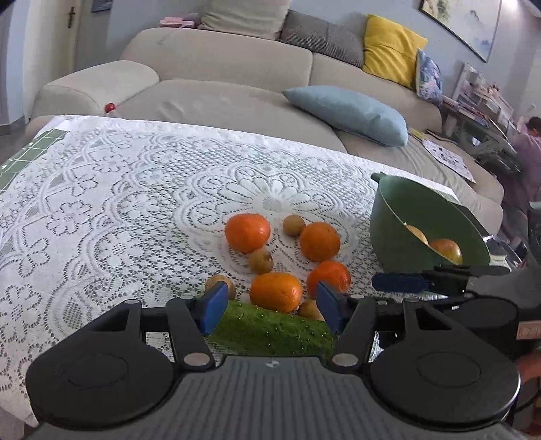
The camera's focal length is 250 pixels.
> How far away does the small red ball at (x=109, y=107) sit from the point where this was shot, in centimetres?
57.6
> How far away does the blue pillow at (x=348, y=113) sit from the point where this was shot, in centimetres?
73.9
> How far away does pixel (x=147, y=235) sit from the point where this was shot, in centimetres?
25.2
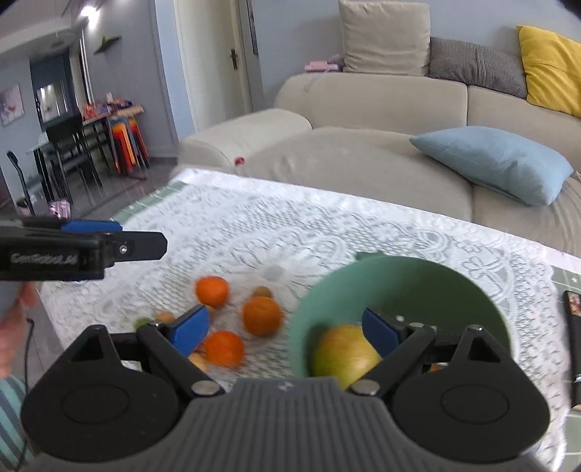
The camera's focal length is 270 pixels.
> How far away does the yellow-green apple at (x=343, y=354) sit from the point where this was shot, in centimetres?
21.0
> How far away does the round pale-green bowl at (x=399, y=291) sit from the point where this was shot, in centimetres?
27.6
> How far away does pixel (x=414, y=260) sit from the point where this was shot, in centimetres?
26.1
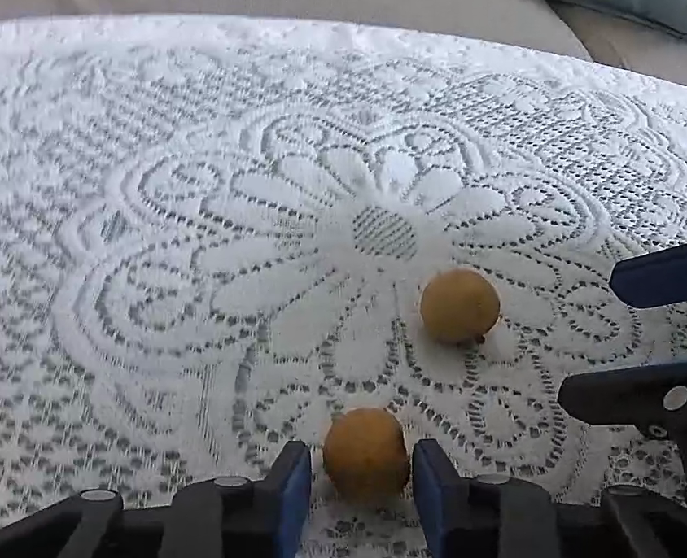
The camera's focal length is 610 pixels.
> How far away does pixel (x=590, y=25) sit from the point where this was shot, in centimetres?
63.9
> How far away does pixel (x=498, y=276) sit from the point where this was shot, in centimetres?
24.5
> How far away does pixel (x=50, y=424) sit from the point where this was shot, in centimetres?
16.7
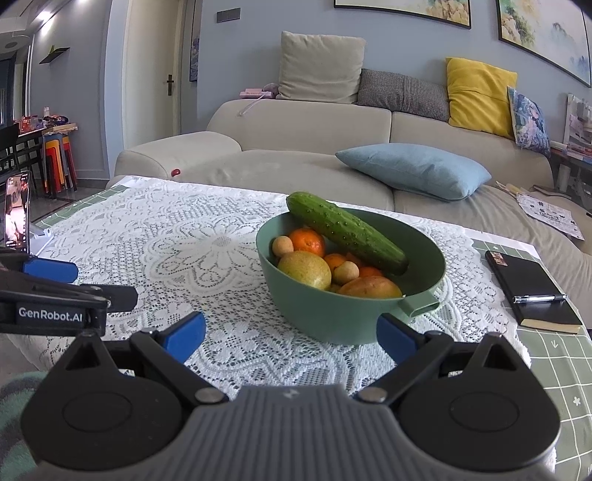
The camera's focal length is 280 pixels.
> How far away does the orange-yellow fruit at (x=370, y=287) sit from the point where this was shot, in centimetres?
24.7
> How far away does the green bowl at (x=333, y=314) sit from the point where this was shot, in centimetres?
21.0
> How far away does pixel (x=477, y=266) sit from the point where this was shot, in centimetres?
40.2
